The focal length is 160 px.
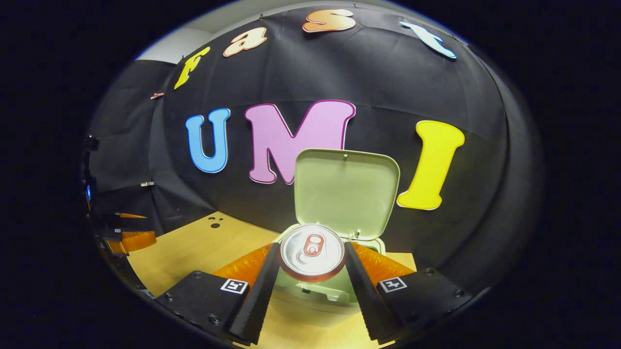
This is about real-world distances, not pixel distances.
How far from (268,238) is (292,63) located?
0.81 meters

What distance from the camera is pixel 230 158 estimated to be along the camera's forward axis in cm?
55.7

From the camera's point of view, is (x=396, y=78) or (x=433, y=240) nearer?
(x=396, y=78)

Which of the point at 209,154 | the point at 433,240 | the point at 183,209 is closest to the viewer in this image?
the point at 433,240

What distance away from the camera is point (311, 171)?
293mm

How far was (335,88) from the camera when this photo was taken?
35.3cm

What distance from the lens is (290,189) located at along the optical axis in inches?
20.53

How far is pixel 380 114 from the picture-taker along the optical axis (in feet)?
1.12

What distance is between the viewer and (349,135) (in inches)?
15.40

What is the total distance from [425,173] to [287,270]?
429mm

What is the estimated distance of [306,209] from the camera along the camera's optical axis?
0.33 metres

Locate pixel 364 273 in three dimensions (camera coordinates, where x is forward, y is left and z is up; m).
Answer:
(0.084, -0.036, -0.073)

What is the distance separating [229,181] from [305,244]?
609mm

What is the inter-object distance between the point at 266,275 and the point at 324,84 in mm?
468

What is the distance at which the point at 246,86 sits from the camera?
423mm

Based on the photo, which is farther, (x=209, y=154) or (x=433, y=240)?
(x=209, y=154)

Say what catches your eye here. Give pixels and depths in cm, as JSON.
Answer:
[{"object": "lid", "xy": [346, 193], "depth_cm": 27.8}]

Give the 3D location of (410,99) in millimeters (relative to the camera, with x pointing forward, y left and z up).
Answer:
(292, -258, 238)
